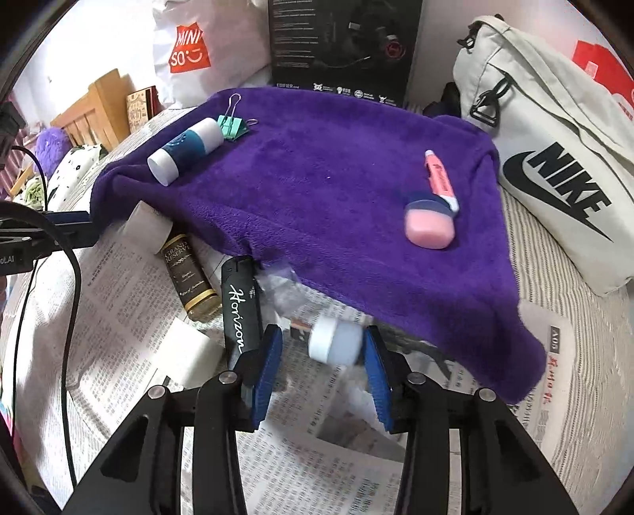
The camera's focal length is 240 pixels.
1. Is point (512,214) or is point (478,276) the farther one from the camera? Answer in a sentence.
Of point (512,214) and point (478,276), the one farther from the camera is point (512,214).
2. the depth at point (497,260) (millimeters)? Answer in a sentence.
From the lens, point (497,260) is about 118 millimeters away.
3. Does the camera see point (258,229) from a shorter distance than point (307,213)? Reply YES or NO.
YES
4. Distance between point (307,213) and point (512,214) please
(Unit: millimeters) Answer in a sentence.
Point (307,213) and point (512,214) are 206 millimeters apart.
